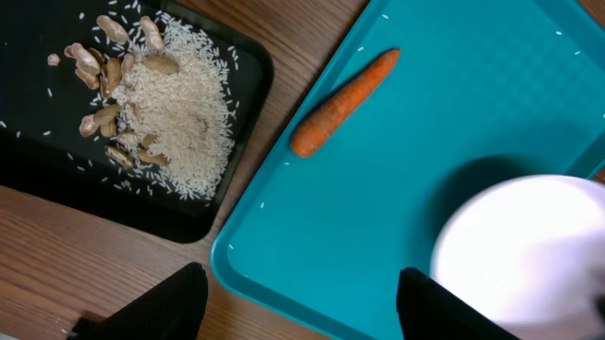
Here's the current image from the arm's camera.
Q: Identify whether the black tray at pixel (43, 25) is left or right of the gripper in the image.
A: left
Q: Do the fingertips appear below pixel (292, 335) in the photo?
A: No.
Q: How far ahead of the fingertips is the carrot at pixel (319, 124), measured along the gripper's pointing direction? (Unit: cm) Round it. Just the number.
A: 19
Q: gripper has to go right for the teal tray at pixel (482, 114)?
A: Yes.
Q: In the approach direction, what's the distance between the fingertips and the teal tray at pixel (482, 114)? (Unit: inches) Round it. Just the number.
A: 9
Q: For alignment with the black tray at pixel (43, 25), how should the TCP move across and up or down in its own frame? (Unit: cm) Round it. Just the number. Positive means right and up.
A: (-21, 7)
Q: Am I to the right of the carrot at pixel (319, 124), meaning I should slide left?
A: No.
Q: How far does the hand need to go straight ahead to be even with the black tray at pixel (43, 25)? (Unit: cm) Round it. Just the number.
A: 20
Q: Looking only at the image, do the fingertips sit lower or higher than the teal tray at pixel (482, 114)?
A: Lower.
